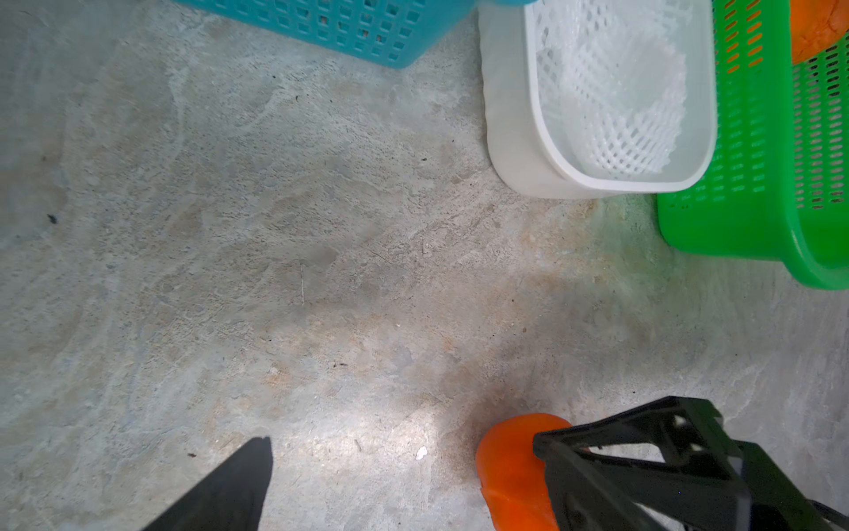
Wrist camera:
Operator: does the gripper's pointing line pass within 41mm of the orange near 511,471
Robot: No.
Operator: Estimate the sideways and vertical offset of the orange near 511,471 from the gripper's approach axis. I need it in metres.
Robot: Right: 0.058m, down: 0.085m.
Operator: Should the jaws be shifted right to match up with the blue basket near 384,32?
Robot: No.
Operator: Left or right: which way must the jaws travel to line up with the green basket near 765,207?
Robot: Right.
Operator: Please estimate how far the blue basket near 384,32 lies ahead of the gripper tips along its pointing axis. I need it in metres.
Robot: 0.136m.
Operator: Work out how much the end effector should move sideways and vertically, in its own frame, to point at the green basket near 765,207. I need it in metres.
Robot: Right: 0.242m, up: 0.038m.
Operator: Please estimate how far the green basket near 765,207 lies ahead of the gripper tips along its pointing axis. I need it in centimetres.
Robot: 13.9cm.
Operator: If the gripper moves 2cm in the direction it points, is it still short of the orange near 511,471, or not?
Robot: Yes.
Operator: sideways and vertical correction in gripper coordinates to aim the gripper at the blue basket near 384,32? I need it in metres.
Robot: Left: 0.015m, up: 0.127m.
